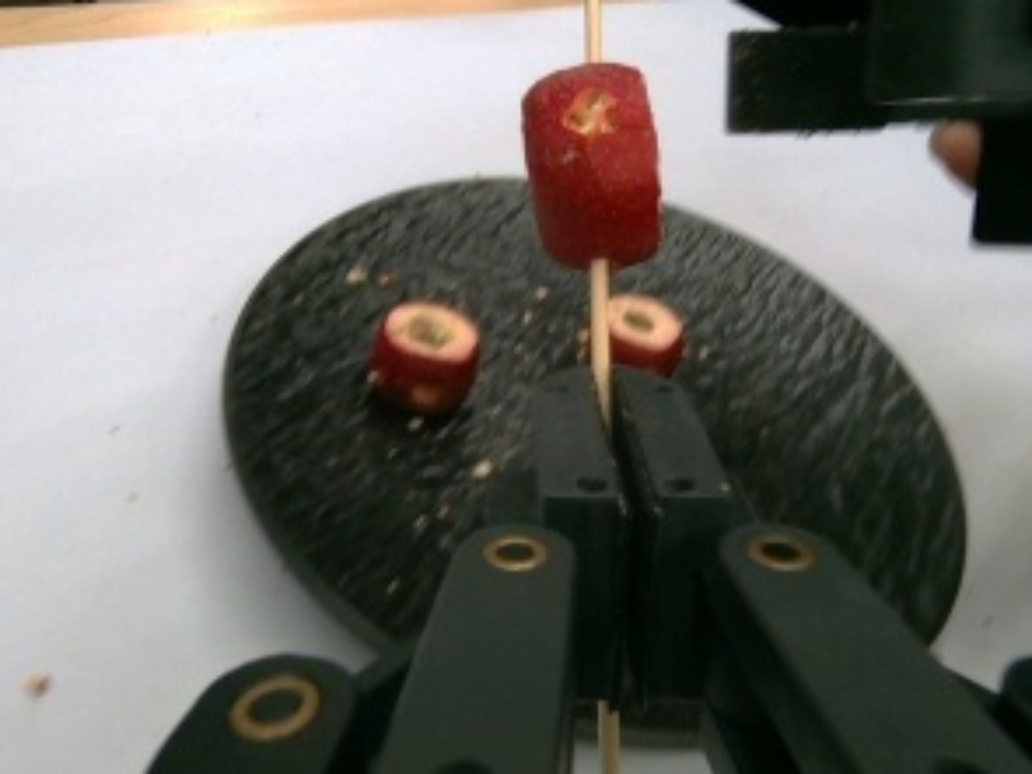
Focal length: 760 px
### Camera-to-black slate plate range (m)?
approximately 0.188 meters

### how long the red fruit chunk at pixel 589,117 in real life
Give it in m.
approximately 0.022 meters

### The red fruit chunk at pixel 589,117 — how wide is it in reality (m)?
approximately 0.015 meters

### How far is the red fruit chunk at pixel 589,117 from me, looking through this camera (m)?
approximately 0.088 meters

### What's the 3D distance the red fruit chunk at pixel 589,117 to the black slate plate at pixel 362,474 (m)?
approximately 0.122 meters

